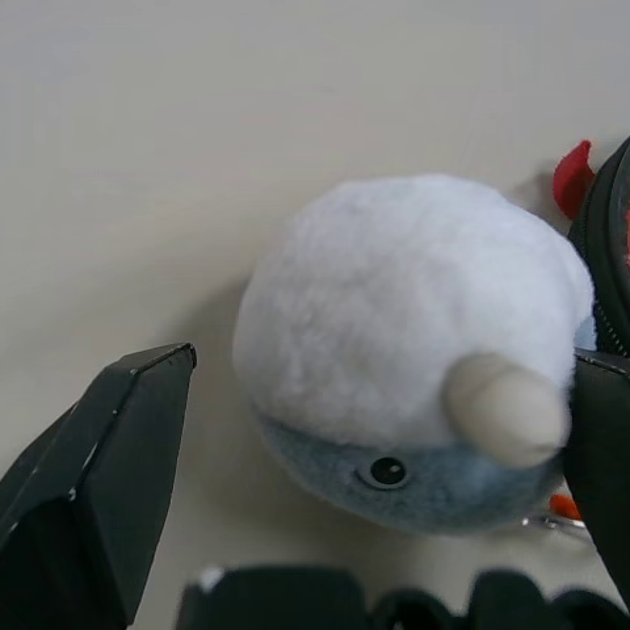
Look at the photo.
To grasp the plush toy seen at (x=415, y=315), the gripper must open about 2.3 inches.
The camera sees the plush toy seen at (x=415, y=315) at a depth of 3.2 inches.
